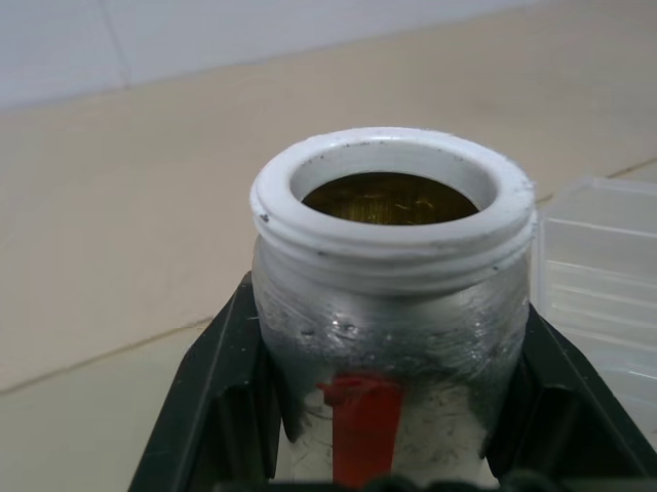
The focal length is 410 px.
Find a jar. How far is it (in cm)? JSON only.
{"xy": [391, 289], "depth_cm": 5.2}
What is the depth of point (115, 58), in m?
0.45
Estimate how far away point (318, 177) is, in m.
0.07
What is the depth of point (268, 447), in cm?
6.7
